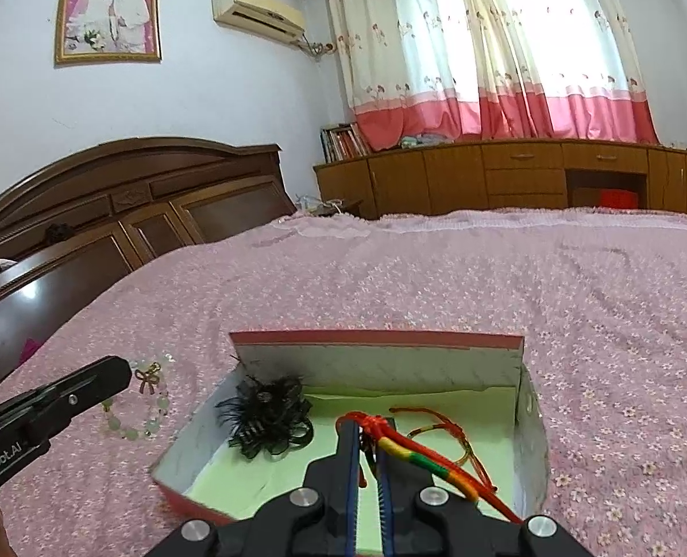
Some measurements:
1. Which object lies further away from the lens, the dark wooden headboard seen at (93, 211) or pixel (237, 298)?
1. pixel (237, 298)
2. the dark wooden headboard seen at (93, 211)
2
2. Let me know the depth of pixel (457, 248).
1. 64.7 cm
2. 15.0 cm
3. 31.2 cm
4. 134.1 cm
1
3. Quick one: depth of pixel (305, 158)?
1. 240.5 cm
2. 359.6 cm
1
